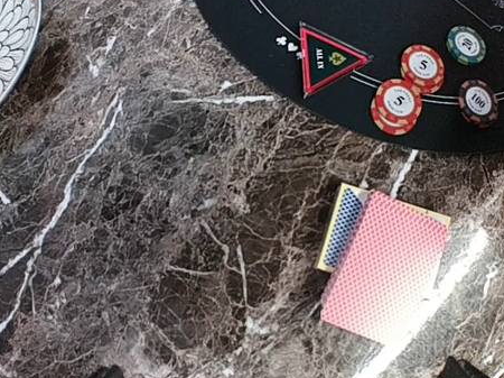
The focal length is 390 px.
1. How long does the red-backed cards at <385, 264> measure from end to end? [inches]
3.8in
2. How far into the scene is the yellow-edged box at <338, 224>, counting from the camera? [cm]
27.2cm
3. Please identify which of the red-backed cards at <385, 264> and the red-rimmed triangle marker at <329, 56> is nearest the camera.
The red-backed cards
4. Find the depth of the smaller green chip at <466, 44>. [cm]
30.8cm
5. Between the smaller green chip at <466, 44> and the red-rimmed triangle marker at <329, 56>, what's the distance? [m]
0.133m
